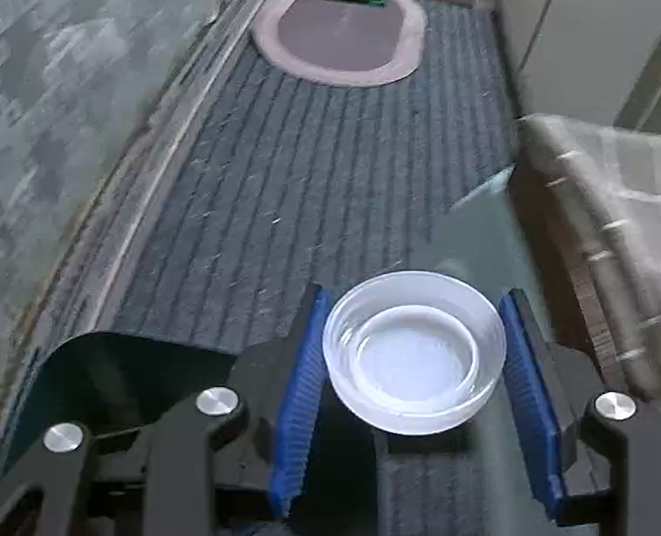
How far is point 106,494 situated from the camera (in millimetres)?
75

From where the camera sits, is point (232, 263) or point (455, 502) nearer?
point (455, 502)

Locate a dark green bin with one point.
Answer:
[114, 365]

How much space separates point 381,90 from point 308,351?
3.240ft

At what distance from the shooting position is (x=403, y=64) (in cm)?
108.6

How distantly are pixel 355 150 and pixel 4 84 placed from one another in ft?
2.08

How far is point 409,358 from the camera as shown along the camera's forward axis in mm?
126

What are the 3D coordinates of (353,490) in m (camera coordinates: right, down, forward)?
(0.011, 0.157, 0.354)

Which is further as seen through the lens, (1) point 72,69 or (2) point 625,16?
(2) point 625,16

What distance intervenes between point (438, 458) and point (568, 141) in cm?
48.4

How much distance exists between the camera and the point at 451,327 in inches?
5.09

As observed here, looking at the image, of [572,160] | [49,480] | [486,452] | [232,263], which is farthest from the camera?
[232,263]

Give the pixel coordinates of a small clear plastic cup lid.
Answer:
(416, 350)

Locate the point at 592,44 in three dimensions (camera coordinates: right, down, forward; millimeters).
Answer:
(391, -328, 682)

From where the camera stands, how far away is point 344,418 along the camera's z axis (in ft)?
1.14

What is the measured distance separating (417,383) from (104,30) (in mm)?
515

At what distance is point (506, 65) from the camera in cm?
115.2

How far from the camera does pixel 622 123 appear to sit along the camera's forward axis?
1.951 ft

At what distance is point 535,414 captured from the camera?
0.08 metres
